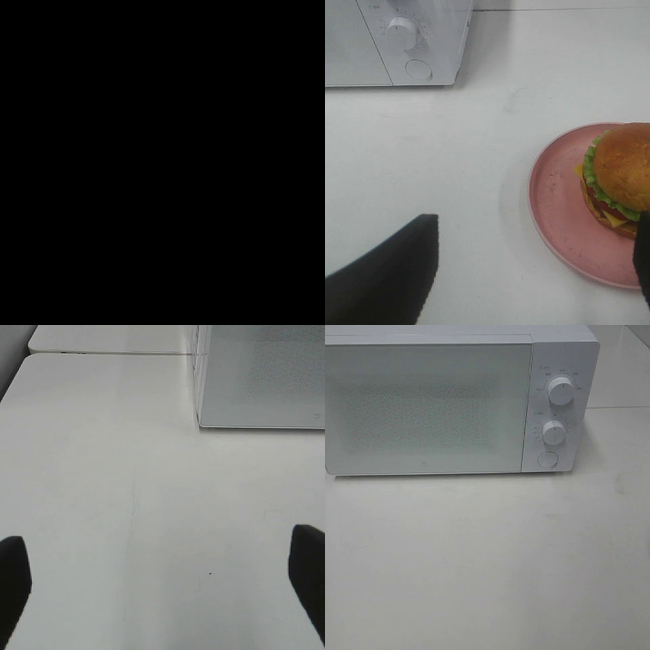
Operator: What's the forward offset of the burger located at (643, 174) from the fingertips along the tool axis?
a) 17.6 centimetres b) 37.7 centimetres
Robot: a
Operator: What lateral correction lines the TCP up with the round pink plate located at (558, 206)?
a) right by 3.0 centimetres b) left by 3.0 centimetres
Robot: a
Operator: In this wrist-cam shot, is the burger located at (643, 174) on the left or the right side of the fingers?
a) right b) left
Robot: a
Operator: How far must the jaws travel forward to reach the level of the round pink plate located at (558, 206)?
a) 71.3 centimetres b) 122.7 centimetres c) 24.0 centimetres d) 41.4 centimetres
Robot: c
